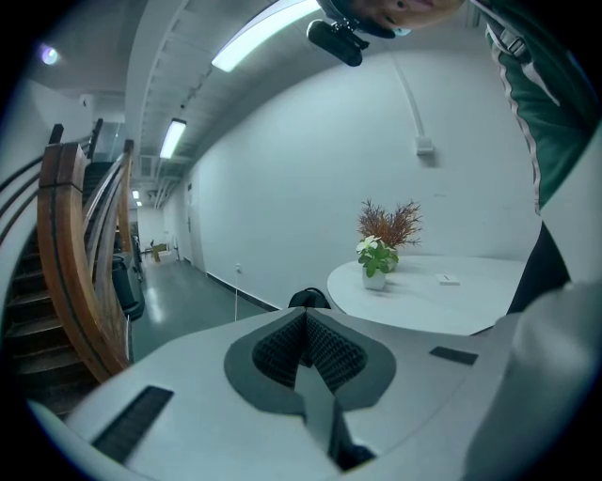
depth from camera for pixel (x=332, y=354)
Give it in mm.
74 millimeters from the camera.
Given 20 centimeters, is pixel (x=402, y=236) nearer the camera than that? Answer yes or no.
No
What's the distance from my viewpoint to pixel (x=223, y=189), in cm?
Somewhere near 162.8 centimeters.
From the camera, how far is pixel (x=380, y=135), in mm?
662 millimeters from the camera.
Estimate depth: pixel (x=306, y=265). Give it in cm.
It's roughly 106.7 centimeters from the lens.
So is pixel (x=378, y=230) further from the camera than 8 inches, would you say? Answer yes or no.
Yes
